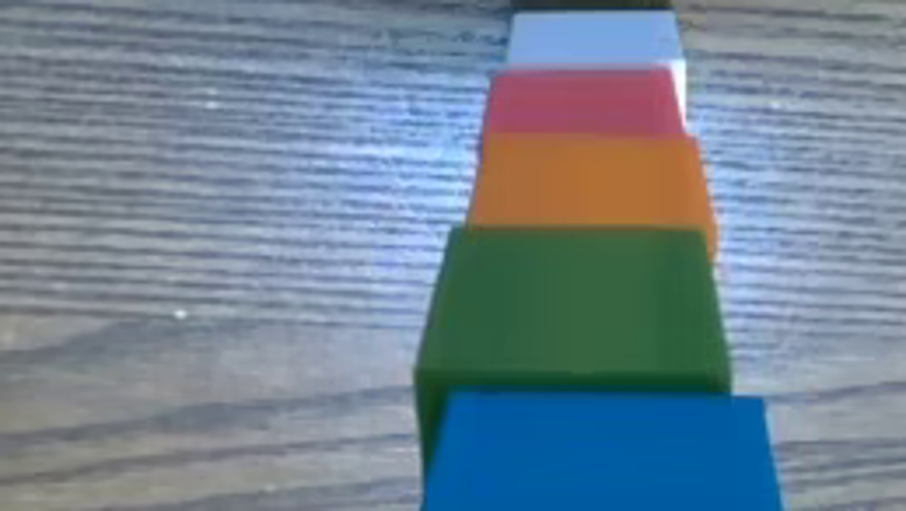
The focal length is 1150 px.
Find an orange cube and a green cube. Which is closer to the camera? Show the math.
Orange cube: pixel (561, 180), depth ≈ 12.9 cm
Green cube: pixel (575, 313), depth ≈ 10.8 cm
Compare the depths: 10.8 < 12.9
Closer to the camera: green cube
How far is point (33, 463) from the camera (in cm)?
22.1
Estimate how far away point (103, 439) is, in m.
0.22
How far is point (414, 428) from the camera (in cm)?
21.9
